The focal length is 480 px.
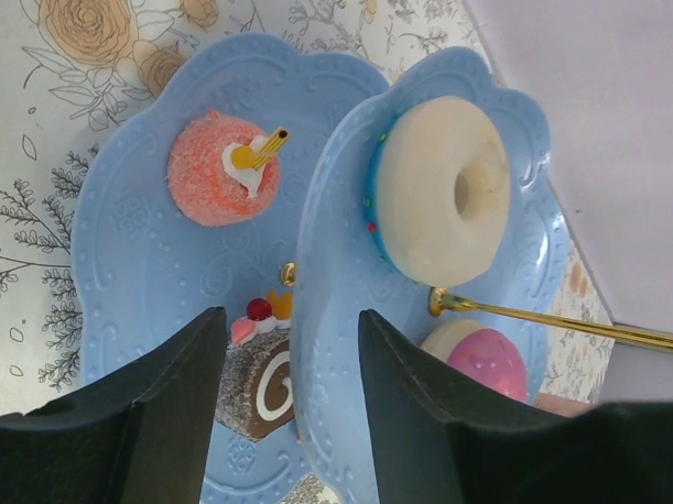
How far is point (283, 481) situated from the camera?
279 millimetres

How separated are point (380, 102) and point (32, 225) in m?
0.146

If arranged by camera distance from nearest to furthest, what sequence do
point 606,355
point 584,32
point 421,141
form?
point 421,141 → point 584,32 → point 606,355

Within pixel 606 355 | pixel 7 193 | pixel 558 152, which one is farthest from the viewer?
pixel 606 355

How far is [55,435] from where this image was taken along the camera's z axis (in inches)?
1.71

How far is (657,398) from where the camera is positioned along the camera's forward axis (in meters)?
0.804

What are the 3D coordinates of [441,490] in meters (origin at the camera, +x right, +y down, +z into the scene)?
(0.014, 0.033, 0.065)

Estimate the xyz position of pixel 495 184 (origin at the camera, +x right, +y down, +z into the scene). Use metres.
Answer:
(0.057, -0.025, 0.177)

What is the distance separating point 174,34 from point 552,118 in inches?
16.04

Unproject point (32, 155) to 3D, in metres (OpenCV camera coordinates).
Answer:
(-0.123, -0.039, 0.182)

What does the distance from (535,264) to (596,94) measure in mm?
286

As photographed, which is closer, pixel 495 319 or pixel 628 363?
pixel 495 319

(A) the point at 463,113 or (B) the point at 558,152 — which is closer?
(A) the point at 463,113

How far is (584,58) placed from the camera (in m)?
0.423

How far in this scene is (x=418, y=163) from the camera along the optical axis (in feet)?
0.509

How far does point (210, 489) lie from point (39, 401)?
0.100 metres

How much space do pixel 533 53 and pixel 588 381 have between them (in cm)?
52.0

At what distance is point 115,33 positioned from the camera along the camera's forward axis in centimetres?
20.1

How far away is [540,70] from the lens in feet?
1.485

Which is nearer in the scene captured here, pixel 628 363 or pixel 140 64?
pixel 140 64

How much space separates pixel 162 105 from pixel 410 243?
12.6 centimetres

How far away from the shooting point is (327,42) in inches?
11.49

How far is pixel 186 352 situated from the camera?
10.0cm
